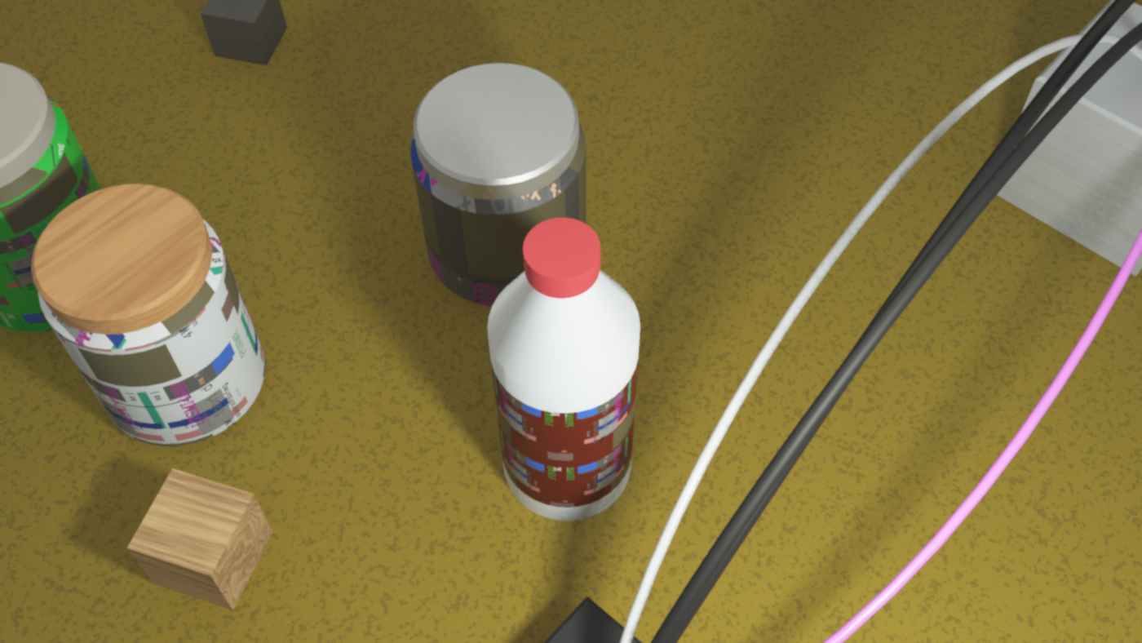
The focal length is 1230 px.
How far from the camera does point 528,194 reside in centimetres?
60.7

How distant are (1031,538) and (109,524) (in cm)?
45.3

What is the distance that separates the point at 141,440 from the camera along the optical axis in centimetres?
62.7

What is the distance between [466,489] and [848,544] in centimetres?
19.0

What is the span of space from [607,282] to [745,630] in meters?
0.188

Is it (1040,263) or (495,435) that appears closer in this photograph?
(495,435)

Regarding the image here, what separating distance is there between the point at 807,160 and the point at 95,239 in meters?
0.405

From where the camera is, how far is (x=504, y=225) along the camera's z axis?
0.614 meters

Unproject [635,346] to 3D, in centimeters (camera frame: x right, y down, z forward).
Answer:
(2.7, 1.0, 51.6)

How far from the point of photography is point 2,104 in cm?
59.6

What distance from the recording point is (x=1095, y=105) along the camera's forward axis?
2.077ft

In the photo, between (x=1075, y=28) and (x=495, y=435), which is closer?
(x=495, y=435)

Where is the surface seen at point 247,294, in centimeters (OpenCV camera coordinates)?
(-18.1, -1.5, 68.7)

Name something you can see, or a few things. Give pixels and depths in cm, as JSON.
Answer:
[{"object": "jar", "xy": [149, 312], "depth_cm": 54.3}]

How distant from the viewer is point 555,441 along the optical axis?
540 mm

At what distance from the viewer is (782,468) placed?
44.4 cm

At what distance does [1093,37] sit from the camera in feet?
1.646

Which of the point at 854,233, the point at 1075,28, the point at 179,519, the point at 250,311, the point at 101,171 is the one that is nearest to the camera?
the point at 854,233
